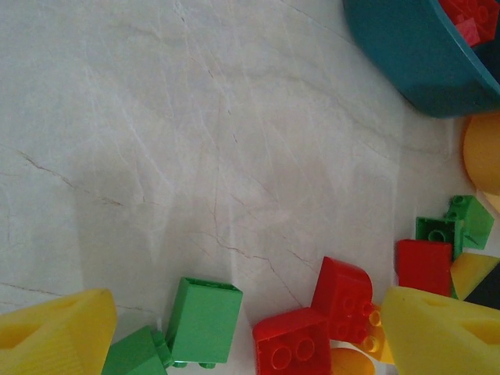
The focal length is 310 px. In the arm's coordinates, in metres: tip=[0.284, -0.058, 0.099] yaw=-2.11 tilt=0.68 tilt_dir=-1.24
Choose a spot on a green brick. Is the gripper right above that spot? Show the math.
Green brick: pixel (143, 353)
Going straight down, the gripper lands at: (177, 260)
Gap right in the picture ≈ -0.021 m
Gap up in the picture ≈ -0.036 m
Picture right, in the arm's axes = (cos(yaw), sin(yaw)) = (cos(-2.11), sin(-2.11)) = (-0.513, -0.858)
Picture up, in the arm's axes = (-sin(yaw), cos(yaw)) = (0.858, -0.513)
Move = gap right × picture right + gap up × picture up = -0.021 × (-0.513, -0.858) + (-0.036) × (0.858, -0.513) = (-0.020, 0.036) m
Target = tip + move = (0.284, -0.058) + (-0.020, 0.036) = (0.264, -0.022) m
Length of the move = √((-0.020)² + 0.036²) = 0.041 m
Lined up (within 0.02 m)? 0.041 ≥ 0.02, so no
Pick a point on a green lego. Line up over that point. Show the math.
Green lego: pixel (205, 312)
Going straight down, the gripper lands at: (177, 260)
Gap right in the picture ≈ 0.010 m
Gap up in the picture ≈ -0.025 m
Picture right, in the arm's axes = (cos(yaw), sin(yaw)) = (cos(-2.11), sin(-2.11)) = (-0.513, -0.858)
Picture up, in the arm's axes = (-sin(yaw), cos(yaw)) = (0.858, -0.513)
Move = gap right × picture right + gap up × picture up = 0.010 × (-0.513, -0.858) + (-0.025) × (0.858, -0.513) = (-0.027, 0.004) m
Target = tip + move = (0.284, -0.058) + (-0.027, 0.004) = (0.257, -0.054) m
Length of the move = √((-0.027)² + 0.004²) = 0.027 m
Lined up before the move (within 0.02 m)? 0.027 ≥ 0.02, so no
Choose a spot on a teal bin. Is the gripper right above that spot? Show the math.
Teal bin: pixel (408, 37)
Going straight down, the gripper lands at: (177, 260)
Gap right in the picture ≈ 0.127 m
Gap up in the picture ≈ 0.129 m
Picture right, in the arm's axes = (cos(yaw), sin(yaw)) = (cos(-2.11), sin(-2.11)) = (-0.513, -0.858)
Picture up, in the arm's axes = (-sin(yaw), cos(yaw)) = (0.858, -0.513)
Move = gap right × picture right + gap up × picture up = 0.127 × (-0.513, -0.858) + 0.129 × (0.858, -0.513) = (0.046, -0.175) m
Target = tip + move = (0.284, -0.058) + (0.046, -0.175) = (0.330, -0.233) m
Length of the move = √(0.046² + (-0.175)²) = 0.181 m
Lined up (within 0.02 m)? 0.181 ≥ 0.02, so no
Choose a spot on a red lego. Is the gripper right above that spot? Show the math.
Red lego: pixel (342, 293)
Going straight down, the gripper lands at: (177, 260)
Gap right in the picture ≈ 0.097 m
Gap up in the picture ≈ -0.026 m
Picture right, in the arm's axes = (cos(yaw), sin(yaw)) = (cos(-2.11), sin(-2.11)) = (-0.513, -0.858)
Picture up, in the arm's axes = (-sin(yaw), cos(yaw)) = (0.858, -0.513)
Move = gap right × picture right + gap up × picture up = 0.097 × (-0.513, -0.858) + (-0.026) × (0.858, -0.513) = (-0.072, -0.070) m
Target = tip + move = (0.284, -0.058) + (-0.072, -0.070) = (0.212, -0.128) m
Length of the move = √((-0.072)² + (-0.070)²) = 0.100 m
Lined up (within 0.02 m)? 0.100 ≥ 0.02, so no
